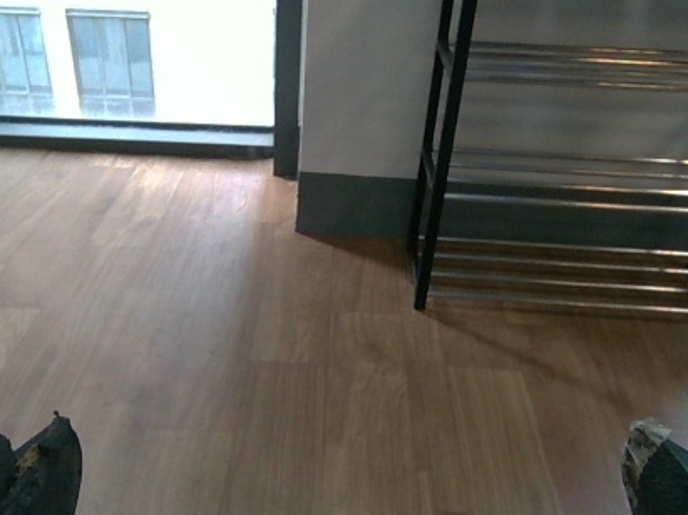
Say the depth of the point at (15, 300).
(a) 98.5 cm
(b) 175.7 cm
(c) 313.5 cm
(a)
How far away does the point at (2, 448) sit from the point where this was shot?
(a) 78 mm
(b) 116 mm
(a)
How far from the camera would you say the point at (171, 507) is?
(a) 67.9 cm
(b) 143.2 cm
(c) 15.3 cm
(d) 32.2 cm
(a)
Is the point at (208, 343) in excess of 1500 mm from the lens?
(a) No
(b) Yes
(a)
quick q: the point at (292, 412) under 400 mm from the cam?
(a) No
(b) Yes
(a)
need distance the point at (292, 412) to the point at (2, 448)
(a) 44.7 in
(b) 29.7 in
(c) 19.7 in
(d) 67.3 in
(b)
